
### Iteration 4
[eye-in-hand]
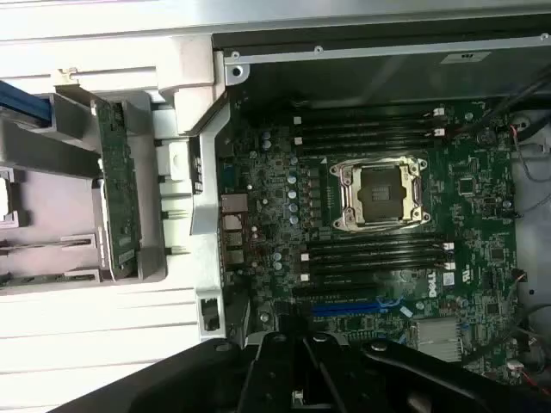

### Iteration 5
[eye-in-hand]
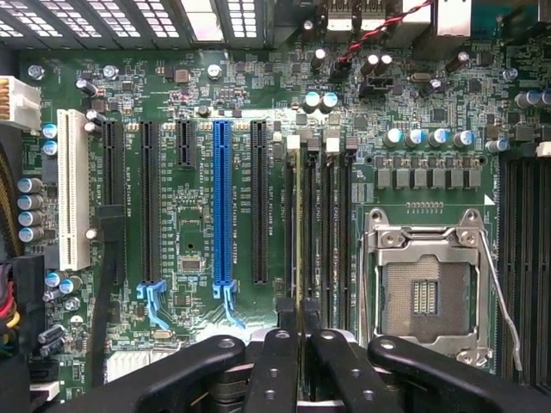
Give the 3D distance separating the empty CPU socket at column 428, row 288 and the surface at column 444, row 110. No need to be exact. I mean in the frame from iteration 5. 0.10 m
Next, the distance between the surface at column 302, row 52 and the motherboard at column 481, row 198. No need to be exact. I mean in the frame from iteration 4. 0.27 m
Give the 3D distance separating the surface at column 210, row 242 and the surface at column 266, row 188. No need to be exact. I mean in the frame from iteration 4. 0.16 m
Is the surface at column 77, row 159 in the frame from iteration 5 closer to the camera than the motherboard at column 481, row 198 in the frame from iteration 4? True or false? True
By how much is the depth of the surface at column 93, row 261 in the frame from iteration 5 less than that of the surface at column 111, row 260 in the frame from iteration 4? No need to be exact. 0.10 m
